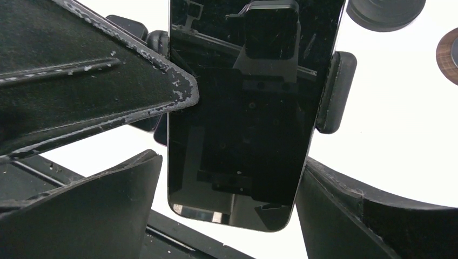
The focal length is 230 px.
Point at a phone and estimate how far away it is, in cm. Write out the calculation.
Position in the image: (253, 46)
Endpoints: (177, 111), (316, 116)
Apparent size = √((316 - 177)² + (116 - 111)²) = 139 px
True size ≈ 6.2 cm
Depth = focal length × true size / apparent size = 230 × 6.2 / 139 = 10.3 cm
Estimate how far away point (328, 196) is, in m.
0.10
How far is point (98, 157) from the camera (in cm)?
33.9
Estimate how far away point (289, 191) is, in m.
0.11
